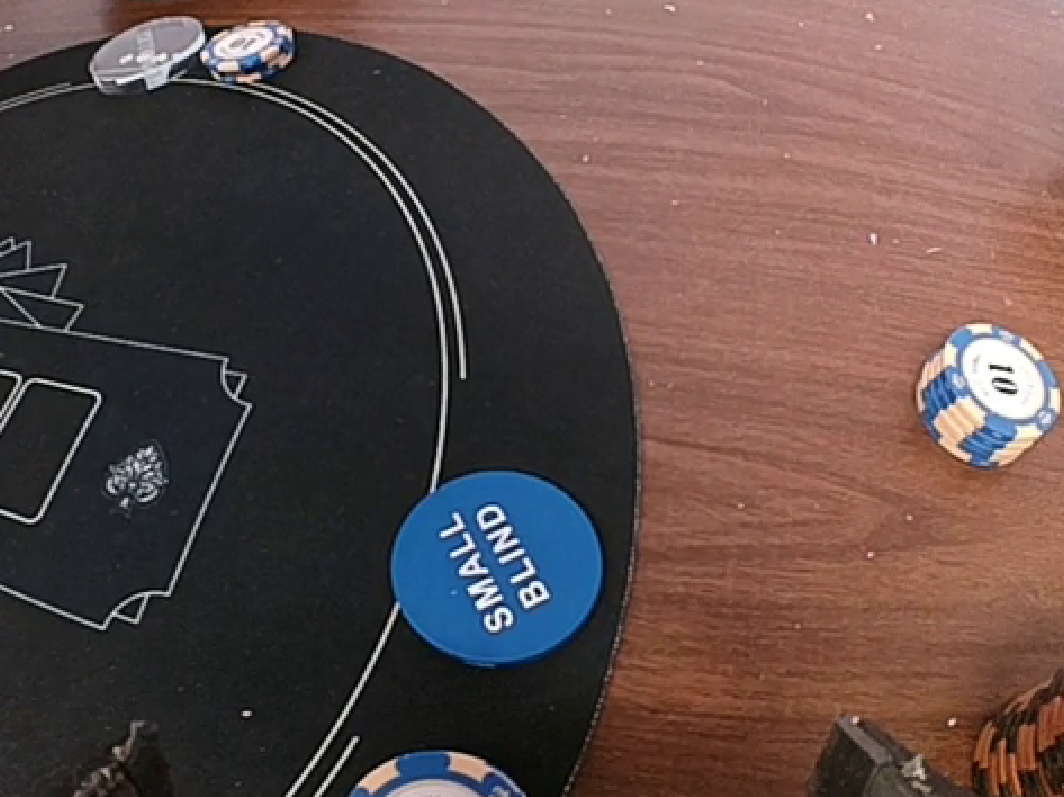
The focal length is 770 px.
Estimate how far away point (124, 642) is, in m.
0.166
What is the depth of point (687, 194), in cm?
25.4
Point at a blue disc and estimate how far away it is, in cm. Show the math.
Position in the image: (500, 550)
Opposite edges: (392, 568), (601, 568)
Apparent size = 601 - 392 = 209 px
Actual size ~ 4.8 cm
Depth = focal length * actual size / apparent size = 770 * 4.8 / 209 = 17.7 cm
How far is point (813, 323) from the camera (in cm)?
21.8
